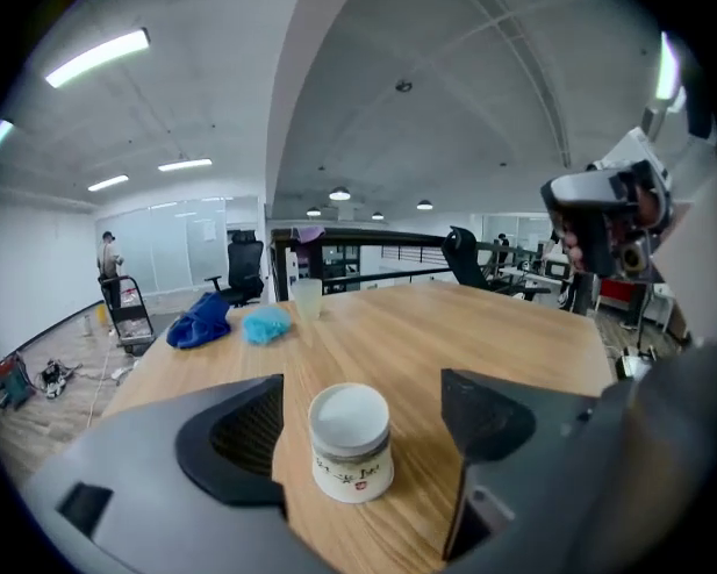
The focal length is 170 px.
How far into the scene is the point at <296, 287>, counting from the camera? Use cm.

43.2

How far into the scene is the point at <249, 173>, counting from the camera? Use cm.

372.4

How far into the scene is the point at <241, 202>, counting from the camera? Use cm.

413.5

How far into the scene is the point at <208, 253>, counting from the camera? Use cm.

378.4

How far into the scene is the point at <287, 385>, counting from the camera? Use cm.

22.6

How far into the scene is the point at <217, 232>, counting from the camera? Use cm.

381.1

